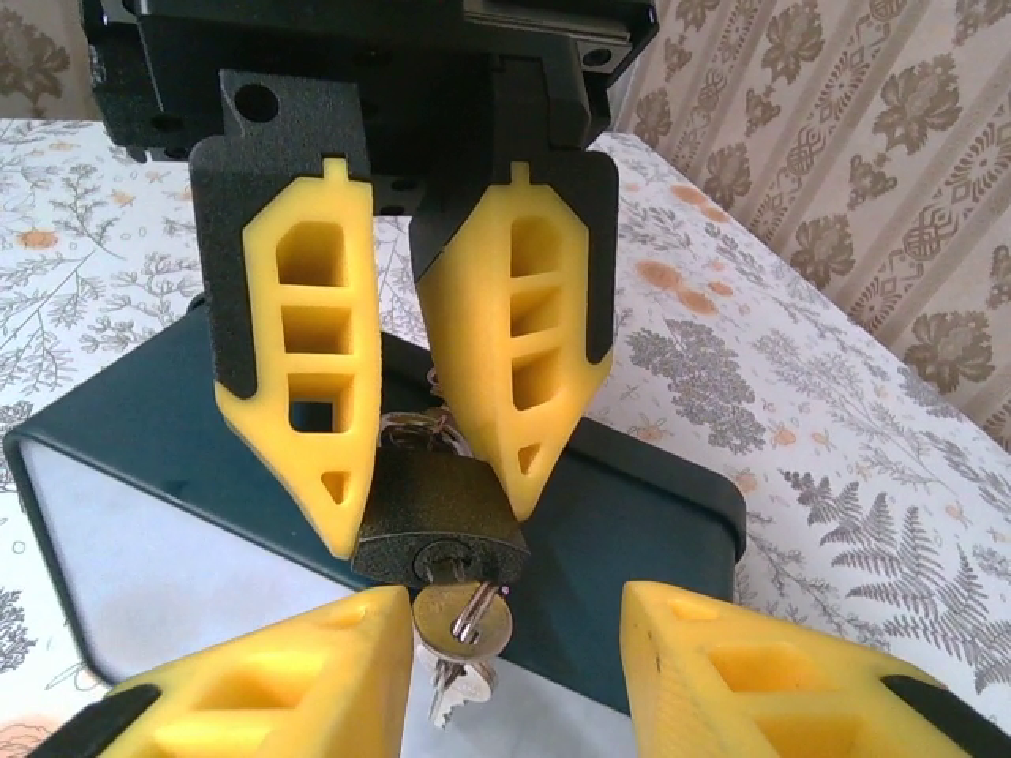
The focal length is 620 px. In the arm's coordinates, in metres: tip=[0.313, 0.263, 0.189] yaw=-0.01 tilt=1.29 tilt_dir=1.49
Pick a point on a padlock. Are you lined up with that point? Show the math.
Padlock: at (439, 534)
Spot straight below the gripper: (499, 651)
Gap right in the image ≈ -0.012 m
Gap up in the image ≈ 0.015 m
Image right, in the arm's axes = (cos(yaw), sin(yaw)) = (cos(-0.01), sin(-0.01)) = (1.000, -0.010)
Image up, in the arm's axes = (-sin(yaw), cos(yaw)) = (0.010, 1.000)
Move = gap right * image right + gap up * image up = -0.012 * (1.000, -0.010) + 0.015 * (0.010, 1.000) = (-0.012, 0.015) m
New position = tip + move = (0.313, 0.263) + (-0.012, 0.015) = (0.301, 0.278) m
Length of the move = sqrt((-0.012)^2 + 0.015^2) = 0.019 m
Lined up (within 0.02 m)? 0.019 < 0.02, so yes
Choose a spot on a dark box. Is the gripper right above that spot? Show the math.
Dark box: at (632, 498)
Spot straight below the gripper: (499, 651)
Gap right in the image ≈ 0.039 m
Gap up in the image ≈ 0.049 m
Image right, in the arm's axes = (cos(yaw), sin(yaw)) = (cos(-0.01), sin(-0.01)) = (1.000, -0.010)
Image up, in the arm's axes = (-sin(yaw), cos(yaw)) = (0.010, 1.000)
Move = gap right * image right + gap up * image up = 0.039 * (1.000, -0.010) + 0.049 * (0.010, 1.000) = (0.039, 0.049) m
New position = tip + move = (0.313, 0.263) + (0.039, 0.049) = (0.352, 0.312) m
Length of the move = sqrt(0.039^2 + 0.049^2) = 0.063 m
Lined up (within 0.02 m)? 0.063 >= 0.02, so no
